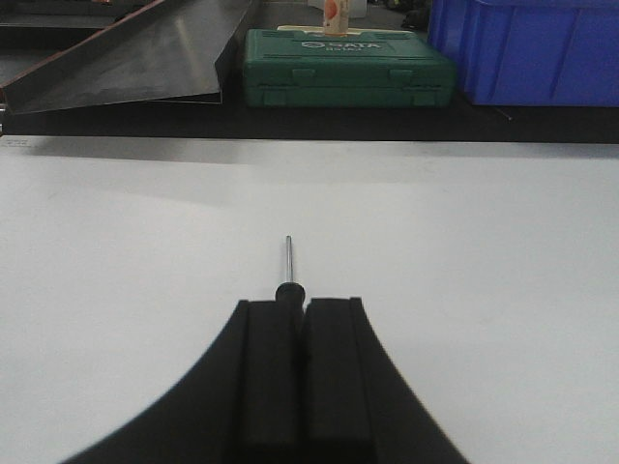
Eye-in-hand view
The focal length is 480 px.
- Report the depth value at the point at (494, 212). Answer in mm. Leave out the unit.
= 585
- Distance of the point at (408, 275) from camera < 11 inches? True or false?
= False
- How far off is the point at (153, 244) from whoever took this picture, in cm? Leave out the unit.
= 50.5
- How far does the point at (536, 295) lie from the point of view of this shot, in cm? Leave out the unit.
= 45.0
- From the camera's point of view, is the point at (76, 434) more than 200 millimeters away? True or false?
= True
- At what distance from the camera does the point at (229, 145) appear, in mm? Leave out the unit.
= 744
